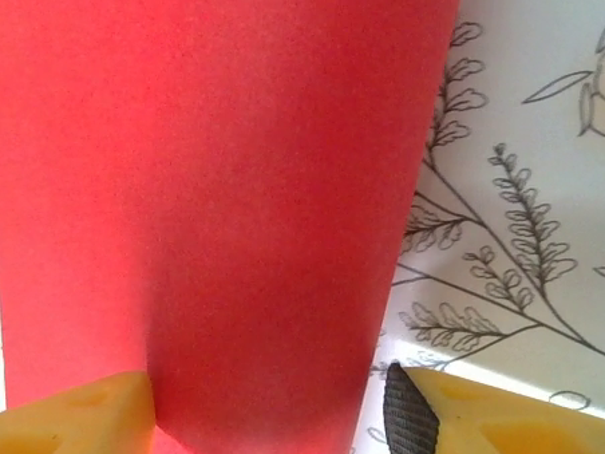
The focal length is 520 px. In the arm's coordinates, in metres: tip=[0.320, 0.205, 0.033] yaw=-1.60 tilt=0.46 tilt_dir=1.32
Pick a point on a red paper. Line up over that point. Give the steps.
Red paper: at (210, 48)
Where the gripper would land: (272, 391)
Gap right in the picture ≈ -0.002 m
Gap up in the picture ≈ 0.060 m
Picture right, in the arm's axes = (cos(yaw), sin(yaw)) = (cos(-1.60), sin(-1.60)) = (-0.029, -1.000)
Picture up, in the arm's axes = (-sin(yaw), cos(yaw)) = (1.000, -0.029)
Move = gap right × picture right + gap up × picture up = -0.002 × (-0.029, -1.000) + 0.060 × (1.000, -0.029) = (0.060, 0.000) m
New position = tip + move = (0.320, 0.205) + (0.060, 0.000) = (0.380, 0.205) m
Length of the move = √(0.060² + 0.000²) = 0.060 m
Lined up already (within 0.02 m)? 0.060 ≥ 0.02, so no
